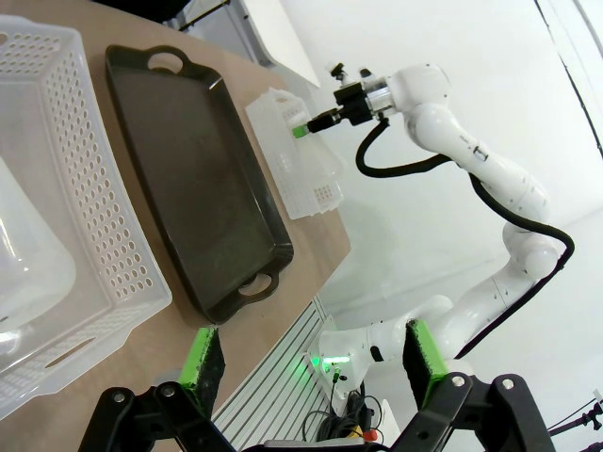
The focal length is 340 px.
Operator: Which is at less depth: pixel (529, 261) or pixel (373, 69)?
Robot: pixel (529, 261)
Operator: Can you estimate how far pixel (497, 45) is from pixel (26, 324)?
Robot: 185 centimeters
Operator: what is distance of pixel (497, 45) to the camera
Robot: 128 centimeters
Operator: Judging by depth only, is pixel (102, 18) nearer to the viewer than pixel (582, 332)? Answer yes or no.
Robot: yes
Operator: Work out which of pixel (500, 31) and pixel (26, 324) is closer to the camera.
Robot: pixel (26, 324)
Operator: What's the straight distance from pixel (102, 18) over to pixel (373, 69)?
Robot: 139 centimeters
